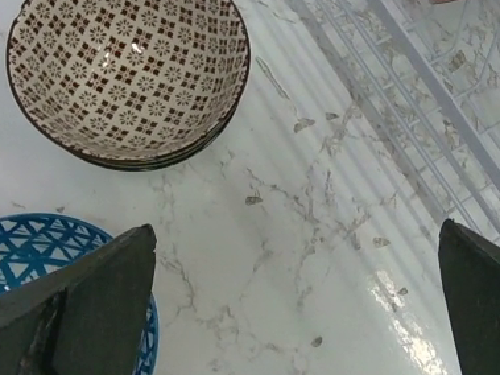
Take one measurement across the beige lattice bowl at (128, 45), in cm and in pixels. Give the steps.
Real size: about 11.6 cm
Edges: (7, 58), (250, 58)
Apparent size = 250 - 7 = 243 px
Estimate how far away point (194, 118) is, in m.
0.297
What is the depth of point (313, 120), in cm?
34.8
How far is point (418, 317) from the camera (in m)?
0.321
